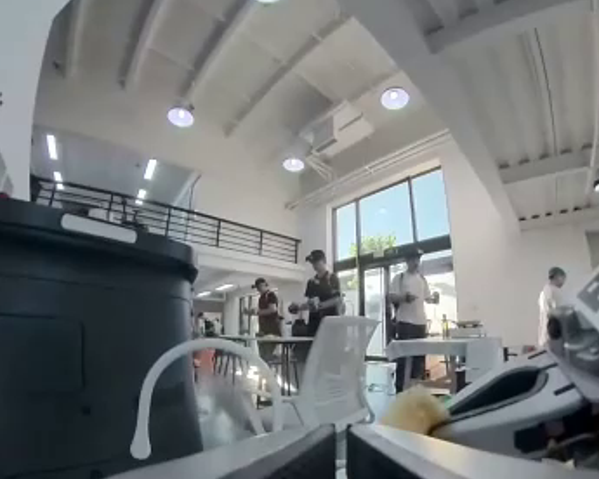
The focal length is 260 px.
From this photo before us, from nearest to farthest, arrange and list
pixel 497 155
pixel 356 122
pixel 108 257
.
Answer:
pixel 108 257, pixel 497 155, pixel 356 122

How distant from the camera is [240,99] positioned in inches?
229.26

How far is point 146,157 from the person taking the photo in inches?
223.00

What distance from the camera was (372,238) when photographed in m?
6.42

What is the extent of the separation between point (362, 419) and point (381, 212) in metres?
5.84

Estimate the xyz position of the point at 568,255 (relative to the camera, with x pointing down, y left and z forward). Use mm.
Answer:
(53, -4307, 2967)

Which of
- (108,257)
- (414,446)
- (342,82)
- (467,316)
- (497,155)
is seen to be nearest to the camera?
(414,446)

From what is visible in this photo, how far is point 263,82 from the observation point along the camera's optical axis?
5.35 metres

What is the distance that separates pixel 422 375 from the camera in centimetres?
168.8

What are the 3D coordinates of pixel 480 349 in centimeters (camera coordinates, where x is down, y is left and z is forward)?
(69.0, -118.0, 135.8)

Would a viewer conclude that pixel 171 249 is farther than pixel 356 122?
No

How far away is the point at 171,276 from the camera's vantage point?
22.34 inches

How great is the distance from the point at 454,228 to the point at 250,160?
17.612 ft

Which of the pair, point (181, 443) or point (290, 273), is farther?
point (290, 273)

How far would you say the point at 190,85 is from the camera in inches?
217.32

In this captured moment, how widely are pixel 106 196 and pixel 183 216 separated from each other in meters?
1.83

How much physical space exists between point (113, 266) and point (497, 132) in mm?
3011

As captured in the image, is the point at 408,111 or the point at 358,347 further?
the point at 408,111

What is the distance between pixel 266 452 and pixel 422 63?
1.97 meters

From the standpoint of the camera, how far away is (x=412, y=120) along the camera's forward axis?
5.40 metres

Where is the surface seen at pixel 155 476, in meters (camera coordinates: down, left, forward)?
(0.062, 0.042, 0.050)

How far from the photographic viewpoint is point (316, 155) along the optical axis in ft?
22.88

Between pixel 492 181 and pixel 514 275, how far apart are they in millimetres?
2176
